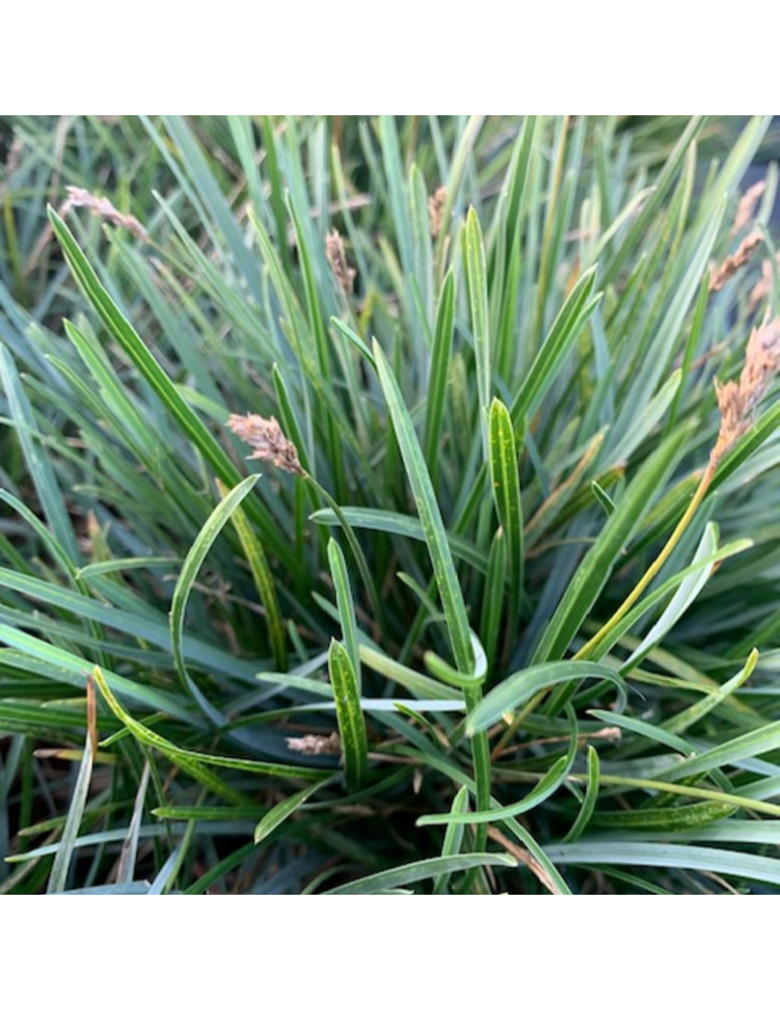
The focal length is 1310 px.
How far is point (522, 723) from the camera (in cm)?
25.9
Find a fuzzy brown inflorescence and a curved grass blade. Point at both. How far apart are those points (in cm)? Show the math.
Fuzzy brown inflorescence: pixel (103, 210), depth ≈ 26.2 cm
Curved grass blade: pixel (161, 380), depth ≈ 25.2 cm
Offset across the image ≈ 3.7 cm
Depth offset = 26.2 − 25.2 = 1.0 cm
Total distance = √(offset across the image² + depth offset²) = √(3.7² + 1.0²) = 3.8 cm
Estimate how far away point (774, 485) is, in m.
0.316
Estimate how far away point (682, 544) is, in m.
0.281
